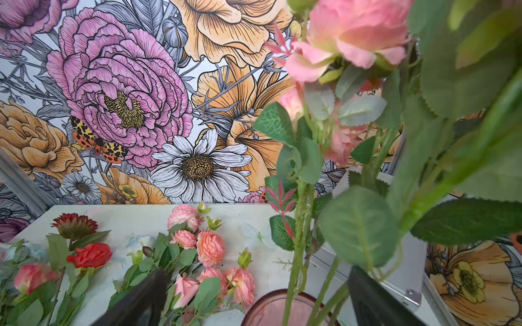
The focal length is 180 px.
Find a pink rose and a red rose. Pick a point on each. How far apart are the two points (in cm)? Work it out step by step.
Pink rose: at (211, 243), depth ≈ 40.8 cm
Red rose: at (93, 256), depth ≈ 42.6 cm
Offset across the image ≈ 28.3 cm
Depth offset = 42.6 - 40.8 = 1.8 cm
Distance = √(offset across the image² + depth offset²) = √(28.3² + 1.8²) = 28.4 cm
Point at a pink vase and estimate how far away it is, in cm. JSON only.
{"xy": [265, 314], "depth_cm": 18.0}
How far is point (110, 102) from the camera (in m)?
0.464
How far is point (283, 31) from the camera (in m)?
0.364
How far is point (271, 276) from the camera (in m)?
0.417
